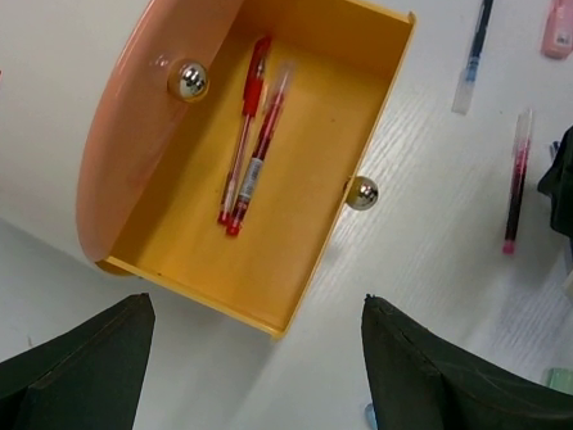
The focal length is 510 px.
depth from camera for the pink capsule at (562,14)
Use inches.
20.1 in from the camera.

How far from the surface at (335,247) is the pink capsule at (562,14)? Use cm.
Just about 32.3 cm.

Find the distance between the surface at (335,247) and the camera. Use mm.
468 mm or so.

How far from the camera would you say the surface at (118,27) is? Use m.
About 0.232 m.

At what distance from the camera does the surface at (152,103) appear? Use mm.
Looks like 264 mm.

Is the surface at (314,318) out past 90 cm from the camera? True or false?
False

